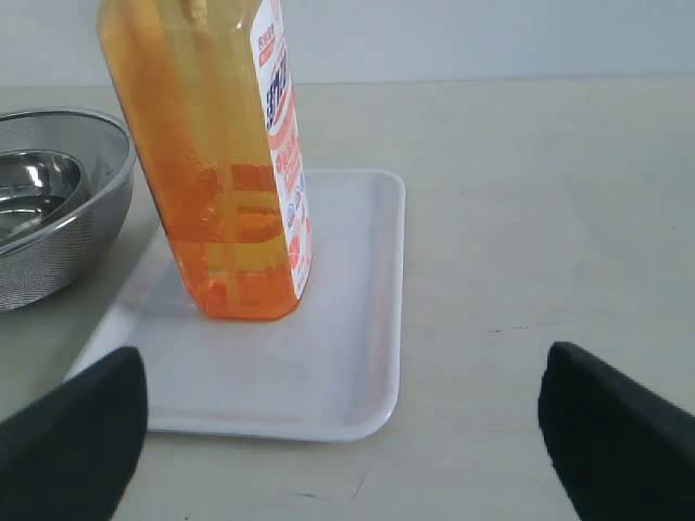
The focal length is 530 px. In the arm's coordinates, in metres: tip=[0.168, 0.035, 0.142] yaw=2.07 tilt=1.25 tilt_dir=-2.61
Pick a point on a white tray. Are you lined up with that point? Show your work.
White tray: at (348, 326)
Spot straight below the gripper: below the picture
Error right in the picture ≈ -0.010 m
Error up in the picture ≈ 0.164 m
Picture right, in the arm's axes = (cos(yaw), sin(yaw)) = (cos(2.07), sin(2.07)) = (-0.479, 0.878)
Picture up, in the arm's axes = (-sin(yaw), cos(yaw)) = (-0.878, -0.479)
Move = error right × picture right + error up × picture up = -0.010 × (-0.479, 0.878) + 0.164 × (-0.878, -0.479) = (-0.139, -0.087) m
New position = tip + move = (0.168, 0.035) + (-0.139, -0.087) = (0.029, -0.052) m
Length of the move = √((-0.139)² + (-0.087)²) = 0.164 m
Lined up (within 0.02 m)? 0.164 ≥ 0.02, so no
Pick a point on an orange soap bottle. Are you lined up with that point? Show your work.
Orange soap bottle: at (217, 185)
Spot straight below the gripper: below the picture
Error right in the picture ≈ -0.075 m
Error up in the picture ≈ 0.174 m
Picture right, in the arm's axes = (cos(yaw), sin(yaw)) = (cos(2.07), sin(2.07)) = (-0.479, 0.878)
Picture up, in the arm's axes = (-sin(yaw), cos(yaw)) = (-0.878, -0.479)
Move = error right × picture right + error up × picture up = -0.075 × (-0.479, 0.878) + 0.174 × (-0.878, -0.479) = (-0.117, -0.149) m
New position = tip + move = (0.168, 0.035) + (-0.117, -0.149) = (0.051, -0.114) m
Length of the move = √((-0.117)² + (-0.149)²) = 0.189 m
Lined up (within 0.02 m)? 0.189 ≥ 0.02, so no
